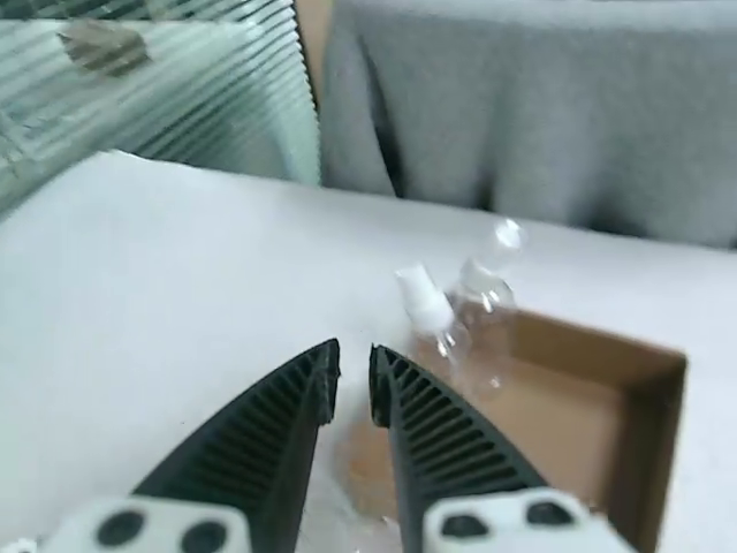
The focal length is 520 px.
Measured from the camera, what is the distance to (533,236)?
471mm

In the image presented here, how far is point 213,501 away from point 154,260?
0.474m

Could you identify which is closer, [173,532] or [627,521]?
[173,532]

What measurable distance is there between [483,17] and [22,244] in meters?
0.511

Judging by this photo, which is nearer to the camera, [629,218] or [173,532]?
[173,532]

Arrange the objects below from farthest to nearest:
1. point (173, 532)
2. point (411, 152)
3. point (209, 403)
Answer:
point (411, 152)
point (209, 403)
point (173, 532)

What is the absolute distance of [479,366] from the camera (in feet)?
1.246

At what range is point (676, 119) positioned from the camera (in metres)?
0.372

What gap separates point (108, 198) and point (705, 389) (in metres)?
0.603

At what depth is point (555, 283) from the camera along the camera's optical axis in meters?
0.430

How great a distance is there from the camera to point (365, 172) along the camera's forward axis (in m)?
0.561

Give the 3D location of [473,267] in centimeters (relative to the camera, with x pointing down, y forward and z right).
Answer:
(-0.5, 28.2, 5.2)

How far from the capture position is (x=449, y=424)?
0.100 metres

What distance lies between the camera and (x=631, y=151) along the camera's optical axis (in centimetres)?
40.7

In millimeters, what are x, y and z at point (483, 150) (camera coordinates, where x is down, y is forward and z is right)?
(-114, 468, 94)

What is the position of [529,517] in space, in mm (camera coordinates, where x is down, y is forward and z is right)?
(35, 75, 22)

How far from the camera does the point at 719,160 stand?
0.385 meters

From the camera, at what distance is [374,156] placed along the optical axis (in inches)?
21.63

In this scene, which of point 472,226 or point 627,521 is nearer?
point 627,521

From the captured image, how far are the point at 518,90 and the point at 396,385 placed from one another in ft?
1.138

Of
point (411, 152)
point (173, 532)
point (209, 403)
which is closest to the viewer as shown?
point (173, 532)

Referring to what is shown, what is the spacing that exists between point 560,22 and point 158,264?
1.325 feet

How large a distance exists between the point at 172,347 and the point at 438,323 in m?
0.260
